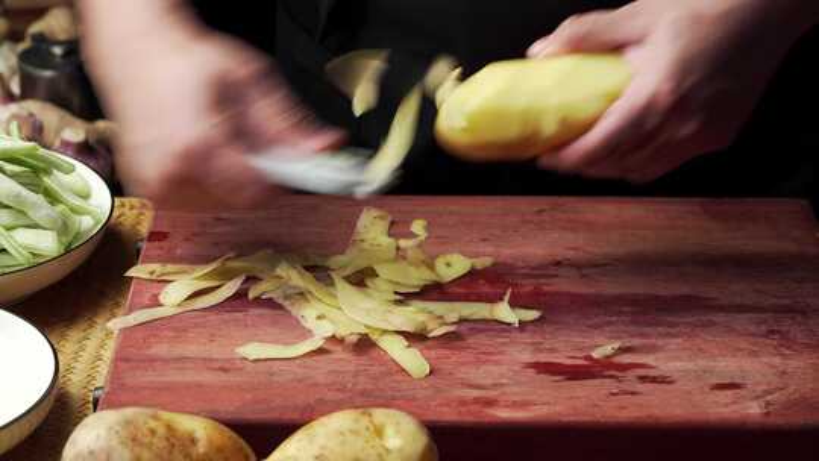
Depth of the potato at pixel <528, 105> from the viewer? The distance from the camera to the potato at pixel <528, 105> is 88 cm.
